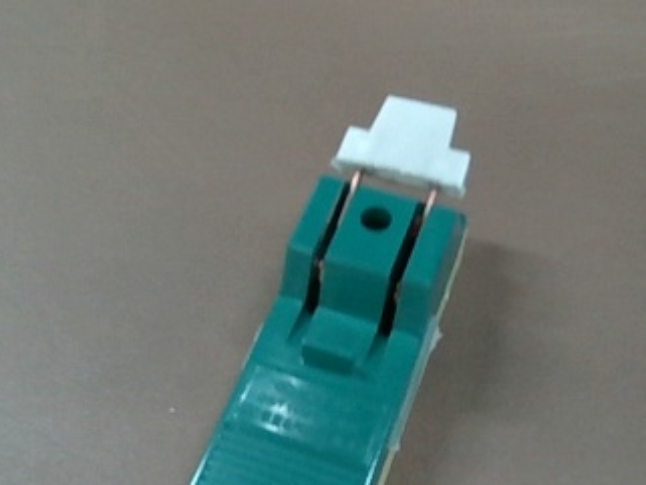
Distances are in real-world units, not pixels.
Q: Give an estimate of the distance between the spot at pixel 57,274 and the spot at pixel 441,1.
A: About 7.8 in
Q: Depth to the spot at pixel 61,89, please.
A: About 12.5 in
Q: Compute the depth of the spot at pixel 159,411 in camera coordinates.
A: About 9.2 in
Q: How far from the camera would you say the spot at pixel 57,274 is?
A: About 10.4 in
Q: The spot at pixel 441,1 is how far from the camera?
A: About 13.6 in
